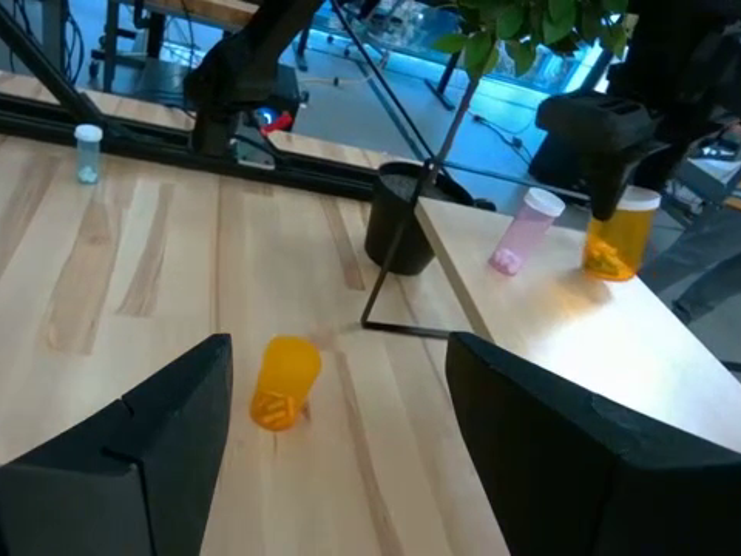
**Suppose a tracker confused the two and placed the orange bottle at (292, 357) at the white cap at (542, 200)'s location. In the image, is its error toward the left or right?**
right

**Sweeping across the picture rightward, which of the white cap at (542, 200) or the orange bottle at (292, 357) gets touched first?**
the orange bottle

